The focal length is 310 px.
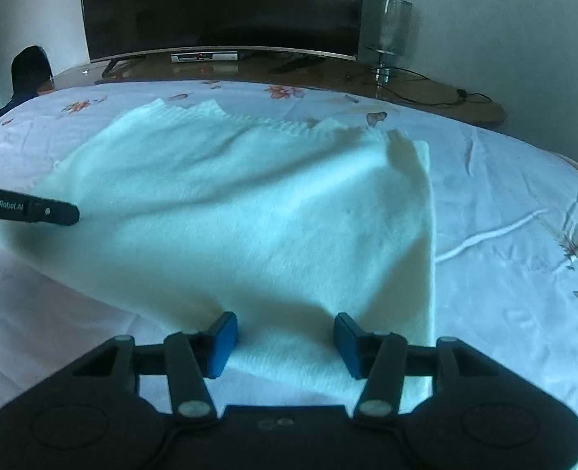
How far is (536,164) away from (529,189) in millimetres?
105

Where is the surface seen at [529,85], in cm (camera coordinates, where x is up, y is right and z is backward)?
(56.1, 87.3, -76.1)

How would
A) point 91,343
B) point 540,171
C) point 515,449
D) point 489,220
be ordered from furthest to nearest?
point 540,171 > point 489,220 > point 91,343 > point 515,449

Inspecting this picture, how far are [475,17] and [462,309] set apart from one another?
1096 mm

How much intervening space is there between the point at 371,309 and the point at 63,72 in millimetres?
2087

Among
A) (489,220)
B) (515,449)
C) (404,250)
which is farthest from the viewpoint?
(489,220)

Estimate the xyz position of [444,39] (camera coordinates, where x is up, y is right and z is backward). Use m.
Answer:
(0.692, 0.540, -0.814)

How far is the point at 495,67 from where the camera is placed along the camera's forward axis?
790 mm

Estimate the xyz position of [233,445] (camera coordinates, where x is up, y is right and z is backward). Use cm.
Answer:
(-3.8, -1.0, -4.5)

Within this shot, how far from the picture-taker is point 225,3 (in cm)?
76.6

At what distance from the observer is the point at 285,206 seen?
8.51 inches

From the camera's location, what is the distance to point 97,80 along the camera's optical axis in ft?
3.150

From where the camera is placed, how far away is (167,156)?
27.4 cm

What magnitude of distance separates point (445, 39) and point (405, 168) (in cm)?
95.4

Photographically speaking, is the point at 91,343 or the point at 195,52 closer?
the point at 91,343

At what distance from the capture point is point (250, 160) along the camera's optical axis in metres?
0.262

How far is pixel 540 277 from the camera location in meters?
0.198

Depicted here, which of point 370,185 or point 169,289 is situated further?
point 370,185

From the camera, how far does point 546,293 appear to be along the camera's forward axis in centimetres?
18.5

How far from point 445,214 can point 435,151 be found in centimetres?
12.7

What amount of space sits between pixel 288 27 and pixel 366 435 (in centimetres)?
98.7

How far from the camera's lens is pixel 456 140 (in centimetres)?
36.5

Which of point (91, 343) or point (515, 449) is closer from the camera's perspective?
point (515, 449)
